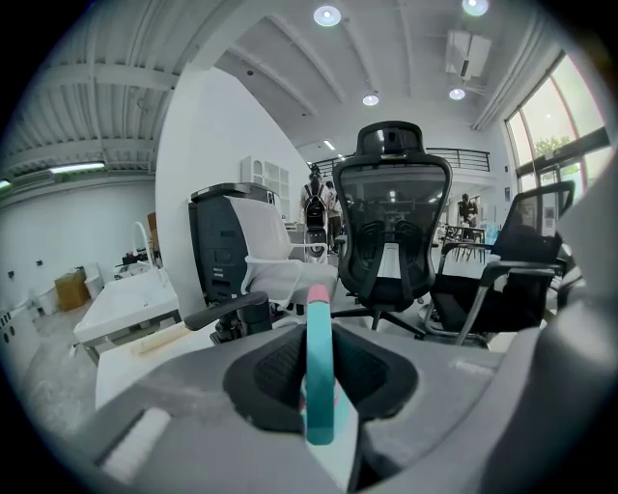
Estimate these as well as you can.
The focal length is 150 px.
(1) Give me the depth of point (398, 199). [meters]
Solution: around 0.555 meters
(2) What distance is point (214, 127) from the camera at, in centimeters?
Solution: around 144.3 centimeters
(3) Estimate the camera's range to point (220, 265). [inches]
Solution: around 36.8 inches
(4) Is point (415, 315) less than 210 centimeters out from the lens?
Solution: yep
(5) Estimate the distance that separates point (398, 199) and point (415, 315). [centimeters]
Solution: around 94.0 centimeters
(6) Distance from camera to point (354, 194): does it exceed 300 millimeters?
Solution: yep
